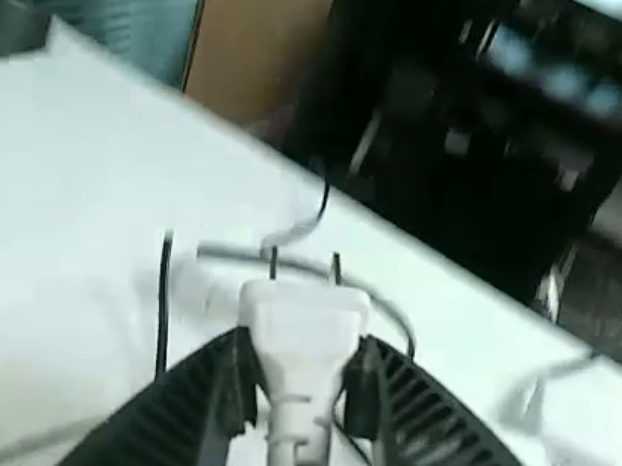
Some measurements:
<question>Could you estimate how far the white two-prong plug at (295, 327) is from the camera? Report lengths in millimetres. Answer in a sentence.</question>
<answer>The distance between the lens and the white two-prong plug at (295, 327) is 133mm.</answer>
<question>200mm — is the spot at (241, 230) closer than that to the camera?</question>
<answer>No</answer>
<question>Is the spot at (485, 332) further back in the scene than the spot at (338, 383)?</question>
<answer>Yes</answer>
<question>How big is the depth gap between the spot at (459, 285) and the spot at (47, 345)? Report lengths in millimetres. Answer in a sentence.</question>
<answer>Seen from the camera, the spot at (459, 285) lies further off than the spot at (47, 345) by about 175mm.</answer>
